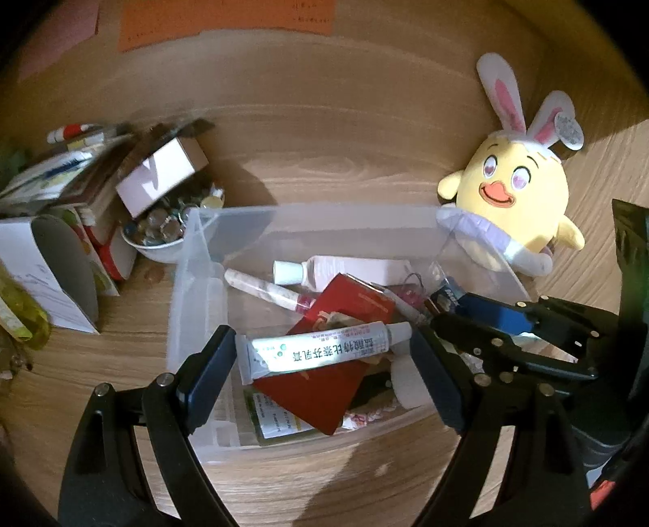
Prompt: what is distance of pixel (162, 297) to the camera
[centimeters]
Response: 19.7 centimeters.

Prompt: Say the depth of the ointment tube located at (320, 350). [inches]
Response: 4.3 inches.

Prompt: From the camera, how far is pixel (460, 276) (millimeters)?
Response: 243 millimeters.

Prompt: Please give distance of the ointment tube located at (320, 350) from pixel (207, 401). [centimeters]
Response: 5.4 centimeters.

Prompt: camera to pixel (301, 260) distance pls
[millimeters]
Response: 229 millimeters.

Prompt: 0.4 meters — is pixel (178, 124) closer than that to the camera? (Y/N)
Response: Y.

